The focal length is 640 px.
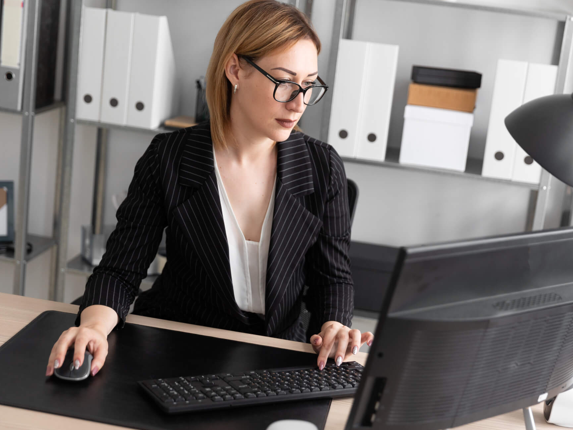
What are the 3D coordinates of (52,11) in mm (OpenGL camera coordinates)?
(-877, 765, -2400)

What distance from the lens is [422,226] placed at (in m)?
2.53

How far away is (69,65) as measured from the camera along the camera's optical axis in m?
2.49

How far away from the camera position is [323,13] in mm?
2395

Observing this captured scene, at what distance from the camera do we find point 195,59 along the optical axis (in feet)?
8.20

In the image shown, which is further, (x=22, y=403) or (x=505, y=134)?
(x=505, y=134)

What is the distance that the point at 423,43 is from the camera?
2379 millimetres

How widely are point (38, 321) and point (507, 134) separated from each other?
5.07 feet

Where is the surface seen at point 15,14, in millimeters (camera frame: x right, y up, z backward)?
(-938, 692, -2211)

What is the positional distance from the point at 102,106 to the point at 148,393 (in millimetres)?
1503

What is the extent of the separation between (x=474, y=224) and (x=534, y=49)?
0.68 metres

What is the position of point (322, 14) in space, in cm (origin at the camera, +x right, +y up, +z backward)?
(13, 75, -240)

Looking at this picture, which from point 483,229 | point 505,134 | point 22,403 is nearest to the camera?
point 22,403

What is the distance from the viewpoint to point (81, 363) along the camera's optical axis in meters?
1.04

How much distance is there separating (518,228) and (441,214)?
30 cm

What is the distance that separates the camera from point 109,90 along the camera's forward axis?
2246 mm

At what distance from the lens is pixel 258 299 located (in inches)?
58.0

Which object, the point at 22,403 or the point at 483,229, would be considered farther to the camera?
the point at 483,229

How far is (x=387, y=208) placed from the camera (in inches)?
100.0

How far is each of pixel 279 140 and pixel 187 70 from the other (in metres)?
1.25

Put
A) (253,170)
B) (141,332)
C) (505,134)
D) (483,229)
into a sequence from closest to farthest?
(141,332) < (253,170) < (505,134) < (483,229)

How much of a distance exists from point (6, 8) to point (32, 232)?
97cm
